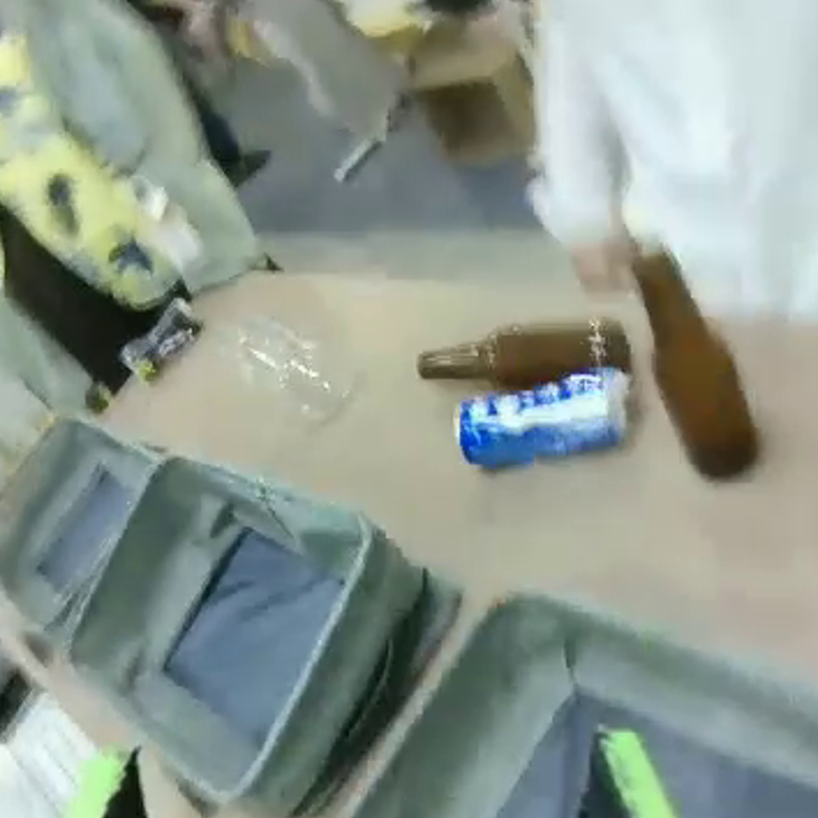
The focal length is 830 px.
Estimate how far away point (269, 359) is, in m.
0.966
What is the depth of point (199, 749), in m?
0.657
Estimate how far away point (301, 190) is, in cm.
346.9
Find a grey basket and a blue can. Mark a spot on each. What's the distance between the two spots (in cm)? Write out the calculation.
Grey basket: pixel (259, 629), depth ≈ 71.2 cm
Blue can: pixel (571, 414), depth ≈ 59.4 cm
Difference across the image ≈ 29.6 cm
Depth difference = 71.2 − 59.4 = 11.8 cm
Total distance = √(difference across the image² + depth difference²) = √(29.6² + 11.8²) = 31.9 cm
